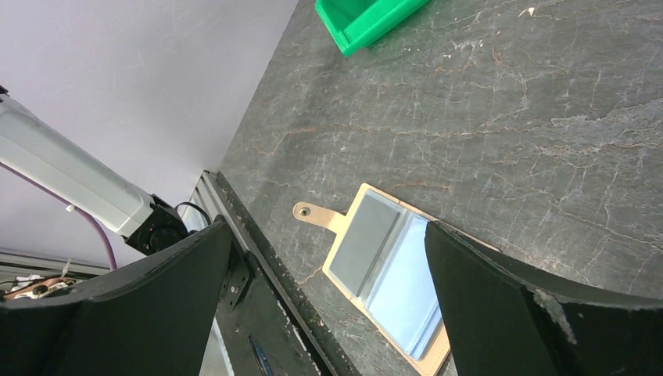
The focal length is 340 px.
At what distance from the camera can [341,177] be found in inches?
15.33

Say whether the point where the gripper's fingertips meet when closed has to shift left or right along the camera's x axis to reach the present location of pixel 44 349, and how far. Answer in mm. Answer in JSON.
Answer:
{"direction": "left", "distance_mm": 46}

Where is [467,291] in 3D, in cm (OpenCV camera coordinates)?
(4.3, 3.2, 10.5)

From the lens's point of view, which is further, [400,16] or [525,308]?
[400,16]

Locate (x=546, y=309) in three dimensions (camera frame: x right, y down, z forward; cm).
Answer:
(4.3, 2.4, 6.7)

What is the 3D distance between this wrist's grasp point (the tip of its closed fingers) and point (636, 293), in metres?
0.166

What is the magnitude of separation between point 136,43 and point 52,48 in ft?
0.423

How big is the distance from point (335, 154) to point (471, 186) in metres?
0.186

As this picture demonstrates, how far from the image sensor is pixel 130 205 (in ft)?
1.411

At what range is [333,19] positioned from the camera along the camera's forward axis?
1.308 ft

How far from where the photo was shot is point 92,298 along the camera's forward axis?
2.62 inches

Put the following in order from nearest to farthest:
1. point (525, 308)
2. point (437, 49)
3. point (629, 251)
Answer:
point (525, 308) → point (629, 251) → point (437, 49)

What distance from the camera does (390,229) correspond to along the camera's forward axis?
0.298 meters

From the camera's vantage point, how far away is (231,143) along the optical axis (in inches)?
27.97

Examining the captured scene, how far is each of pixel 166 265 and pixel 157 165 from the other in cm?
72.2

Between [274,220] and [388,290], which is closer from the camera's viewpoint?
[388,290]

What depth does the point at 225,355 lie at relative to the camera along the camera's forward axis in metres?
0.450

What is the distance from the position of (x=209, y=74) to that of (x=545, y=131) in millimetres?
659

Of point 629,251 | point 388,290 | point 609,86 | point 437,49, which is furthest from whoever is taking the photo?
point 437,49

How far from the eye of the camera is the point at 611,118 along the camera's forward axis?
205mm

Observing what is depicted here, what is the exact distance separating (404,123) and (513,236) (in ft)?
0.515

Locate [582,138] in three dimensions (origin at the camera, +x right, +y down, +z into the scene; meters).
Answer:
(0.162, -0.033, 0.214)

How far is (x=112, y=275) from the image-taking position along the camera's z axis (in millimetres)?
88

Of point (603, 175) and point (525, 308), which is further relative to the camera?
point (603, 175)

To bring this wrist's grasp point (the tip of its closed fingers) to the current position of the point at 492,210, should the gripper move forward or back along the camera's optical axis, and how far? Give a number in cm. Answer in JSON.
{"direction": "forward", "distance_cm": 9.4}

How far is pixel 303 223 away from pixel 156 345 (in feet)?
1.083

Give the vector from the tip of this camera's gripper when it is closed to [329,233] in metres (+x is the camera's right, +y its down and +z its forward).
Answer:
(0.001, 0.031, 0.226)
